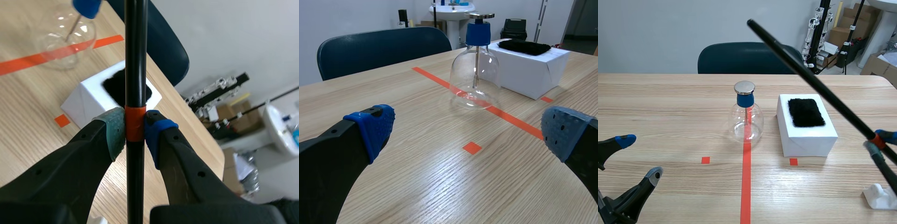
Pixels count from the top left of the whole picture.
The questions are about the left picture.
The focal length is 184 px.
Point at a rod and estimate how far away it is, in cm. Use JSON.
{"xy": [136, 70], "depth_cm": 10.8}
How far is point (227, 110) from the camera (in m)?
2.316
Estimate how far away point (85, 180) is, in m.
0.082
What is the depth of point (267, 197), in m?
2.114
